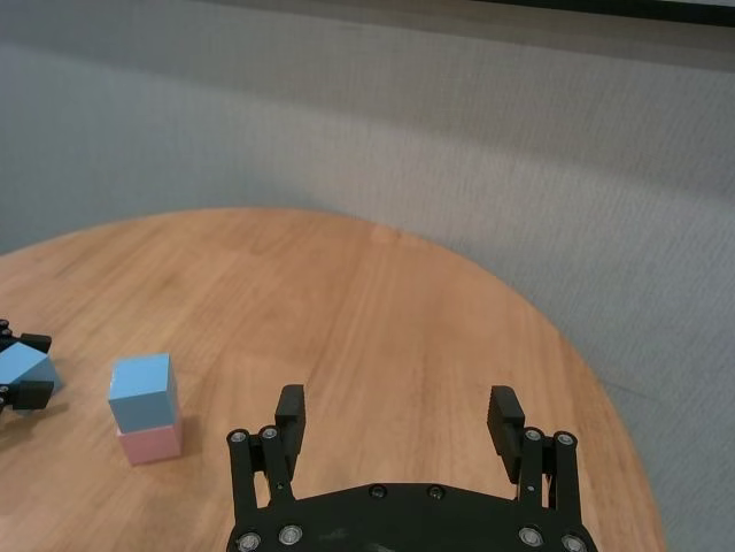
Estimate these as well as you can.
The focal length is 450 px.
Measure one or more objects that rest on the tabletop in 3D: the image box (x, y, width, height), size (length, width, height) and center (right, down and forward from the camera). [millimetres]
pink cube: [117, 417, 66, 48], [34, 16, 29], [-128, 101, 273] mm

